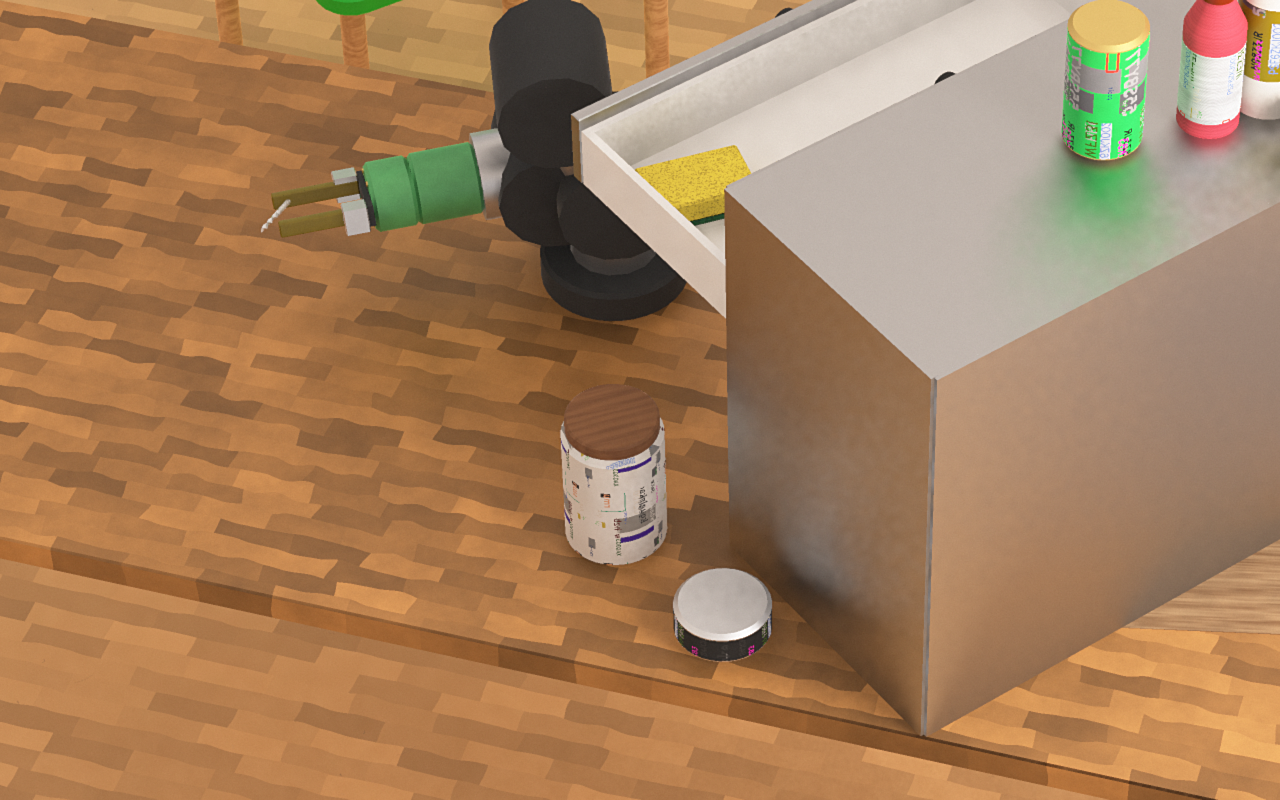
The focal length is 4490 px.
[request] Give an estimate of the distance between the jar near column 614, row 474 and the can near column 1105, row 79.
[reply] ~1.9 ft.
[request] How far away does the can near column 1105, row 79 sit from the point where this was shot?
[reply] ~11.8 ft.
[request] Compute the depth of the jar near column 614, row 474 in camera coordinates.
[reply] ~12.6 ft.
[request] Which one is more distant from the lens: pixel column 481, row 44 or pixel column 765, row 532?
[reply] Pixel column 481, row 44.
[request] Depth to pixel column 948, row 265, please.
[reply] ~11.7 ft.
